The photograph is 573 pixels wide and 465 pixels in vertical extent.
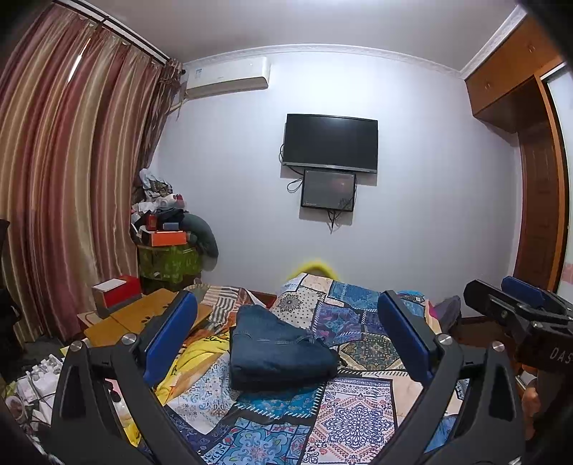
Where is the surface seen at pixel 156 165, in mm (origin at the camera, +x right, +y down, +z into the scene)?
(-1315, -657, 1870)

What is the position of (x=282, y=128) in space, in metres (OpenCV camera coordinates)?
(-0.043, -0.829, 1.652)

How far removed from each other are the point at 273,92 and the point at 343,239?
1.382 m

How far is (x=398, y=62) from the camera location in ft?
4.542

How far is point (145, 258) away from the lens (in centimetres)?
144.1

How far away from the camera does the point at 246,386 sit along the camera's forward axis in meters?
0.432

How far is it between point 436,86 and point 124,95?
2760 millimetres

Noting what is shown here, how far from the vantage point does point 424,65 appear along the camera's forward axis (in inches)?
52.42

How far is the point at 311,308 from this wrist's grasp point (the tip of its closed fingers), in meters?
0.757

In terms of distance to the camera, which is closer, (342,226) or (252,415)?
(252,415)

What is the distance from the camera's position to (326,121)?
152.9 centimetres

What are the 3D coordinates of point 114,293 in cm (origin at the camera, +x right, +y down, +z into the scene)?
(-86.0, 31.3, 81.2)

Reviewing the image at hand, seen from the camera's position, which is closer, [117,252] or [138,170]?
[117,252]

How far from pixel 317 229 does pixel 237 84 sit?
1.458 m

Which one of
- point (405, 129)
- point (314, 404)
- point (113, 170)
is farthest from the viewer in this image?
point (405, 129)

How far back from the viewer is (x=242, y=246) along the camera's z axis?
1.801m

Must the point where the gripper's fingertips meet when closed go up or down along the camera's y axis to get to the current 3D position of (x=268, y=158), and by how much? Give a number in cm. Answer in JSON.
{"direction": "up", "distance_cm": 61.6}

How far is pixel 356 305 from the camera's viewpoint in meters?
0.897

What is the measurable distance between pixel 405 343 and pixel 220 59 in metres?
2.468

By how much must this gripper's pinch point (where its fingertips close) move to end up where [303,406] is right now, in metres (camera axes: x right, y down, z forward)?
(0.036, 0.348, 0.237)

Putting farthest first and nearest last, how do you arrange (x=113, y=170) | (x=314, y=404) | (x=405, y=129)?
(x=405, y=129) > (x=113, y=170) > (x=314, y=404)

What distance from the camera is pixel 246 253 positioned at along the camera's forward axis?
180.1cm

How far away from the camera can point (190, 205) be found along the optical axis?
184.4 cm

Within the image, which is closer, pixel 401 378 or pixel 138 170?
pixel 401 378

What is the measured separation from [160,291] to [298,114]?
1.540 m

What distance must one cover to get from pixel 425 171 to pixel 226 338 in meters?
1.767

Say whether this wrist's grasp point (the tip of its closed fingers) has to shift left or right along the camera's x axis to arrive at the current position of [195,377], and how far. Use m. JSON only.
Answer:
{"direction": "left", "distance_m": 0.228}
